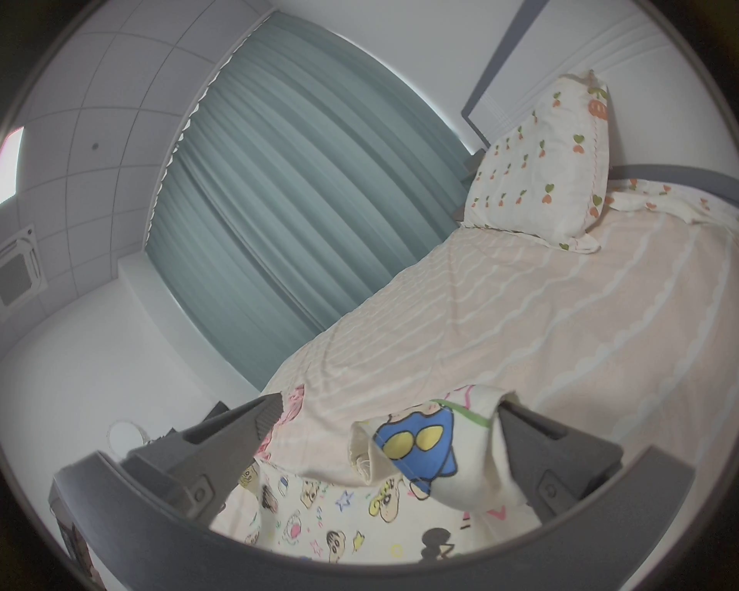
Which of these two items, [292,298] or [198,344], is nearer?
[292,298]

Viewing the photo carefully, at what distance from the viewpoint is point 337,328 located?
110.0cm

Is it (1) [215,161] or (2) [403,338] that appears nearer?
(2) [403,338]

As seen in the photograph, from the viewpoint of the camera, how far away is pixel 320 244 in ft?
4.56

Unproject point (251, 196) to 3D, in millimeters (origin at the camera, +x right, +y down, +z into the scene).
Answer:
(-927, -784, 1326)

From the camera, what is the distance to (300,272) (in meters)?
1.51

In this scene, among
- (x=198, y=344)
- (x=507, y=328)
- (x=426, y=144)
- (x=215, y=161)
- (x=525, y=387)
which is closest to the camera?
(x=525, y=387)

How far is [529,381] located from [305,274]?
4.969 feet

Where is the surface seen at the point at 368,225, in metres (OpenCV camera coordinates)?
(-0.003, -0.468, 1.281)

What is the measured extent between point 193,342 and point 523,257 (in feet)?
10.32

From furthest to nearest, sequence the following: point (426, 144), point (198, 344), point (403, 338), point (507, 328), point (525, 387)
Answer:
point (198, 344)
point (426, 144)
point (403, 338)
point (507, 328)
point (525, 387)

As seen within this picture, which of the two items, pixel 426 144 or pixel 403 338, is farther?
pixel 426 144

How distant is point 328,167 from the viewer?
116.8cm

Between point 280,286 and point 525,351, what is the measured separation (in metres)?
1.68

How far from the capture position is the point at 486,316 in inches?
12.75

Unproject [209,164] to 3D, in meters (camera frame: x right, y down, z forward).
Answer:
(-1.417, -1.160, 1.261)

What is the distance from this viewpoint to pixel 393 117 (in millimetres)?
1001

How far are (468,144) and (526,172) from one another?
0.81 m

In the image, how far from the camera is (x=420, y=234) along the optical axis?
1.25 metres

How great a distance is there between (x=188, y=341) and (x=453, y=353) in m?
2.99

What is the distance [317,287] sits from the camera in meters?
1.53

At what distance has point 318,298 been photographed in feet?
5.15

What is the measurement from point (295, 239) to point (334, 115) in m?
0.91
